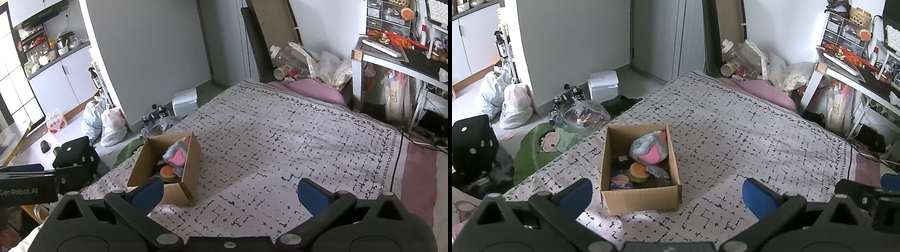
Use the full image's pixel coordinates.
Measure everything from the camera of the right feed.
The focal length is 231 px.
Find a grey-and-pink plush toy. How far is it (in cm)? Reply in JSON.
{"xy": [649, 148], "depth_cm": 52.1}
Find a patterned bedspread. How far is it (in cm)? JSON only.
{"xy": [733, 128], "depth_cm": 70.6}
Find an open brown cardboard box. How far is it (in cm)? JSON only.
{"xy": [639, 165], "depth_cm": 52.2}
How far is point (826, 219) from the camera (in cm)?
6.3
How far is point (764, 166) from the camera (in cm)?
57.2
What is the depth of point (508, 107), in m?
1.241
